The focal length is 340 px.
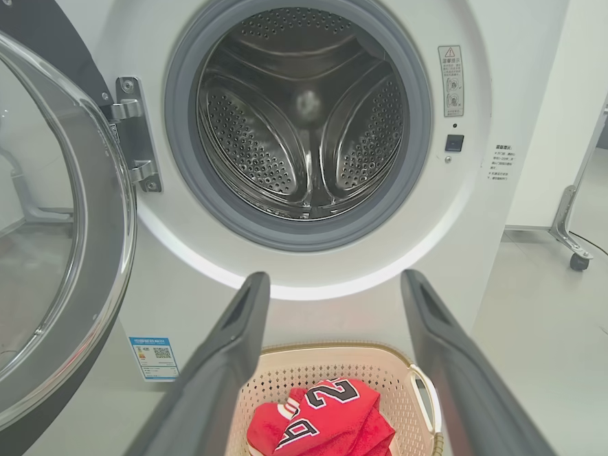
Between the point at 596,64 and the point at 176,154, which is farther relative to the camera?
the point at 596,64

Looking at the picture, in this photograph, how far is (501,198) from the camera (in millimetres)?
401

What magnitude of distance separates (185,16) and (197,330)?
1.331 feet

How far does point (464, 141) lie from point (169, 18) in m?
0.338

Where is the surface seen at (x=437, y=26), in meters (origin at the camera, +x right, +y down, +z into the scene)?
(0.124, -0.188, 0.297)

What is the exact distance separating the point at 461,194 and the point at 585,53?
783mm

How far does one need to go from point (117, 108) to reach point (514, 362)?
2.840 feet

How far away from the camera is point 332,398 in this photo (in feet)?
1.543

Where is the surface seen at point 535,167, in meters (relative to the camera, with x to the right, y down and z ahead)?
(0.689, -0.179, 0.943)

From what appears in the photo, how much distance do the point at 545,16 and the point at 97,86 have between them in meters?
0.435

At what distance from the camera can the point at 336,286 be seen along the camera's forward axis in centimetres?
45.3

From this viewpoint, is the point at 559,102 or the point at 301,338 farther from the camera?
the point at 559,102

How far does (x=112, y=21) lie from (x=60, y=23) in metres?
0.075

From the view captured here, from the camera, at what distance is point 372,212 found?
1.316 feet

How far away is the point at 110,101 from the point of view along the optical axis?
1.116 feet

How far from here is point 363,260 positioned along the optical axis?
1.450 ft

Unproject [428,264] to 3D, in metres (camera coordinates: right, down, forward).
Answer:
(0.167, 0.049, 0.442)

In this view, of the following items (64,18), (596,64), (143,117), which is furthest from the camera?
(596,64)

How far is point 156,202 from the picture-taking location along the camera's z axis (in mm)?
451

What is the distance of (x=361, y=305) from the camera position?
46.8 cm

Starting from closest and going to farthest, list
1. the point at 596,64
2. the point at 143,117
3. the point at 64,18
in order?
the point at 64,18 → the point at 143,117 → the point at 596,64

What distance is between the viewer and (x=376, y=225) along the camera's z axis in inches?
16.19

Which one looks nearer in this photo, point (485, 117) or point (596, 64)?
point (485, 117)
